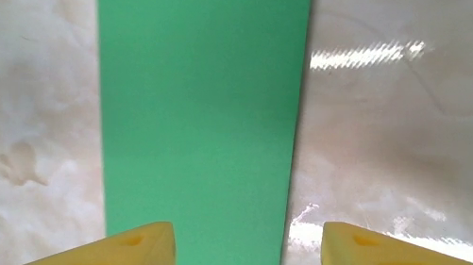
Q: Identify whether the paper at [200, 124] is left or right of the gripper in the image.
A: left
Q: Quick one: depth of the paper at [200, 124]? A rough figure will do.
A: 14 cm
